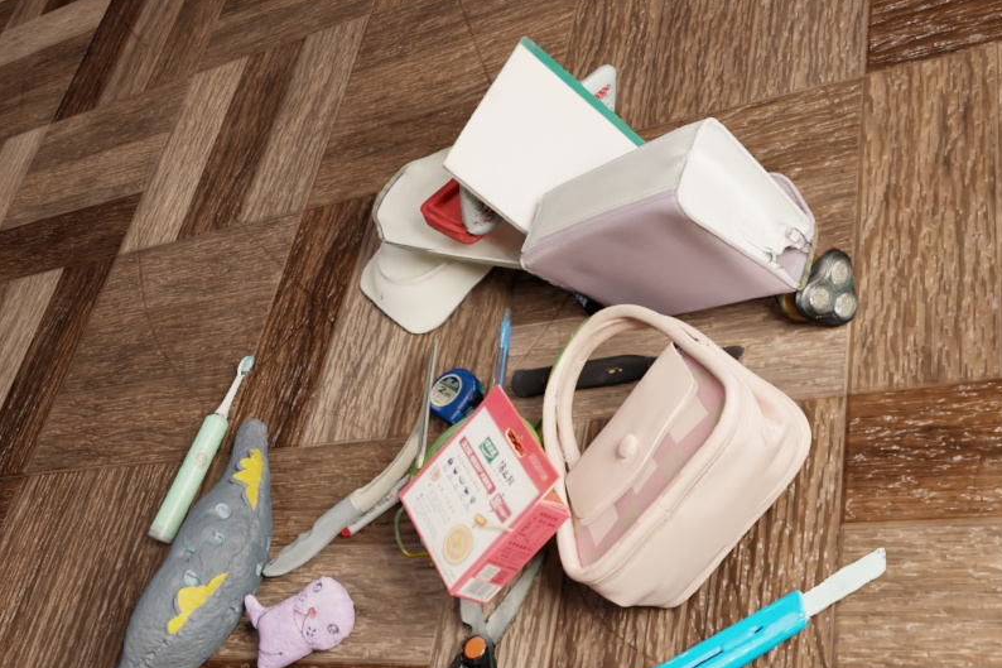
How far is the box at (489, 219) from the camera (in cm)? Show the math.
Edges: (428, 226), (619, 81)
Real span across the line of sight ~ 22.5 cm
Span in the image = sqrt((619 - 428)**2 + (226 - 81)**2) = 240 px
Focal length ~ 1160 px
Distance = focal length * real span / span in the image = 1160 * 22.5 / 240 = 108.8 cm
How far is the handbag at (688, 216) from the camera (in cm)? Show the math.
Edges: (521, 265), (808, 207)
Real span across the line of sight ~ 23.6 cm
Span in the image = sqrt((808 - 521)**2 + (265 - 207)**2) = 293 px
Distance = focal length * real span / span in the image = 1160 * 23.6 / 293 = 93.4 cm
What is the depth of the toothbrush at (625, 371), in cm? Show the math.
Edges: (507, 386), (744, 350)
Real span across the line of sight ~ 20.6 cm
Span in the image = sqrt((744 - 507)**2 + (386 - 350)**2) = 240 px
Distance = focal length * real span / span in the image = 1160 * 20.6 / 240 = 99.6 cm
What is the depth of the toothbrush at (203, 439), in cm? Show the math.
Edges: (251, 355), (158, 541)
Real span across the line of sight ~ 22.2 cm
Span in the image = sqrt((251 - 158)**2 + (541 - 355)**2) = 208 px
Distance = focal length * real span / span in the image = 1160 * 22.2 / 208 = 123.8 cm
